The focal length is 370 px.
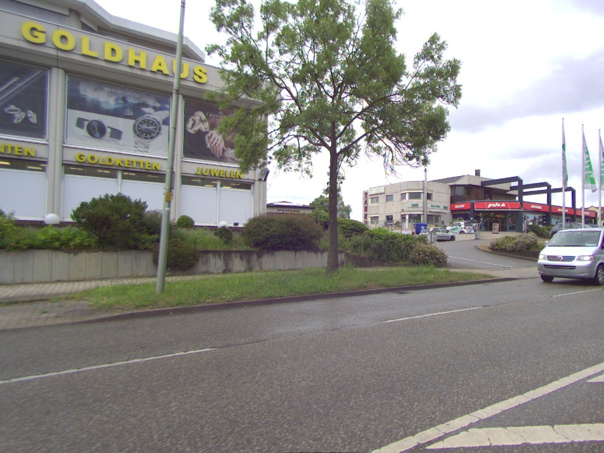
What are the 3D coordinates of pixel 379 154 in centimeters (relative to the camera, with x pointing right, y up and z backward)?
(312, 280, -1480)

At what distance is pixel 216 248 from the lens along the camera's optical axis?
16434 millimetres

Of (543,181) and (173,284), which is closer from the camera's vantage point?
(173,284)

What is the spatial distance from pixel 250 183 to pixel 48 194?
10054 mm

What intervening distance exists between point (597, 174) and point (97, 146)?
31.6 meters

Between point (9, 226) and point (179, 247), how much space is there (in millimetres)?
5466

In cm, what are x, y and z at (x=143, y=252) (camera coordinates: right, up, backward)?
(-614, -97, -1489)

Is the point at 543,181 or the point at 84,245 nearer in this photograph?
the point at 84,245

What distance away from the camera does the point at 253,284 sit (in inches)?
392

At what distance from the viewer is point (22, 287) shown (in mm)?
10682

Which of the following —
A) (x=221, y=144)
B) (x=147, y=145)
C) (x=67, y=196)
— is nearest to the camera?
(x=67, y=196)

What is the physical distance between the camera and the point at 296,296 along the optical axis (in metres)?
9.64

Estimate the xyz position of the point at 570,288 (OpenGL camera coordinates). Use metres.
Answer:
(7.84, -1.76, -10.35)

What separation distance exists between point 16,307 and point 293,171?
384 inches

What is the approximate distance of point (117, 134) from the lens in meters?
19.7

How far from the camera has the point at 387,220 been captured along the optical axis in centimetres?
4437

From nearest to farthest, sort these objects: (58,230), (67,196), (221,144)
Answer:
1. (58,230)
2. (67,196)
3. (221,144)

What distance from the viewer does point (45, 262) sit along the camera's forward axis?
13.4m

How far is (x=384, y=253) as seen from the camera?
1911 cm

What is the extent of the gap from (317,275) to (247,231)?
283 inches

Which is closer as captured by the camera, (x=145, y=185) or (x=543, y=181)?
(x=145, y=185)

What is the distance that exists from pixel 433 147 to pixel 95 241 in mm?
12672

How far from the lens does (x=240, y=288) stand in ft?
31.5
